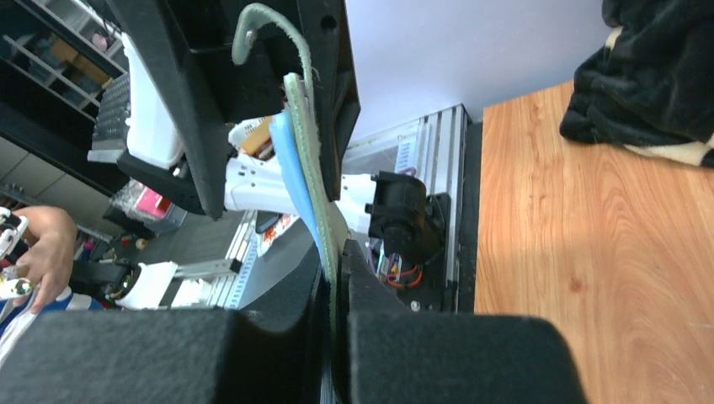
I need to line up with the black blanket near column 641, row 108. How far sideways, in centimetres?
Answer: Right: 32.5 centimetres.
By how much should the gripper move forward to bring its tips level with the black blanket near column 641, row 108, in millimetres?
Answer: 255 millimetres.
